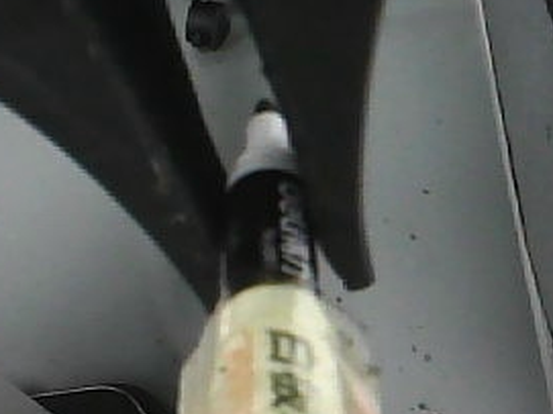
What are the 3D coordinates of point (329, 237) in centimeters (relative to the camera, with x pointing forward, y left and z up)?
(14.7, -0.8, -0.5)

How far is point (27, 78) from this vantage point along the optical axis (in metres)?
0.120

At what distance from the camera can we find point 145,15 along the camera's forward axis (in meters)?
0.139

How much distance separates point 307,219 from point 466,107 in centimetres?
111.7

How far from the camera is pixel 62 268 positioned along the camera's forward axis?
118.3cm

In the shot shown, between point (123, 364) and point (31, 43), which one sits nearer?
point (31, 43)

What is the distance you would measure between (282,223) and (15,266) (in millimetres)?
1093

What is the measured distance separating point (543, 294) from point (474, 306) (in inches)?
18.84

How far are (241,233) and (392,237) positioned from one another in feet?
3.403

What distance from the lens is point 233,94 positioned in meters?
1.267

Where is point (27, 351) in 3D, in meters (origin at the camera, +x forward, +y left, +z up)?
(1.144, 0.287, -0.167)

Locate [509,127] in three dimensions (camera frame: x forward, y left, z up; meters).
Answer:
(0.697, -0.161, 0.055)

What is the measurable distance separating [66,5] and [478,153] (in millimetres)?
1128

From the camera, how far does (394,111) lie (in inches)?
48.92

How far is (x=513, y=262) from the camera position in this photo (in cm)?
114.6

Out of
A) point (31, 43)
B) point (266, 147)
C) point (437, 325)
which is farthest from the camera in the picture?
point (437, 325)

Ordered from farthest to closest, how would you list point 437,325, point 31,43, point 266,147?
1. point 437,325
2. point 266,147
3. point 31,43

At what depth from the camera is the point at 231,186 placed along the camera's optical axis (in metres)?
0.156

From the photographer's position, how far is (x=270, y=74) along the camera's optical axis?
4.90 inches

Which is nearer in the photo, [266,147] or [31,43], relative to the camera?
[31,43]

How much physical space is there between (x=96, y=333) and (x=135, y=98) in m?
1.050

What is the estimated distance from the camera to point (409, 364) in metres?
1.105
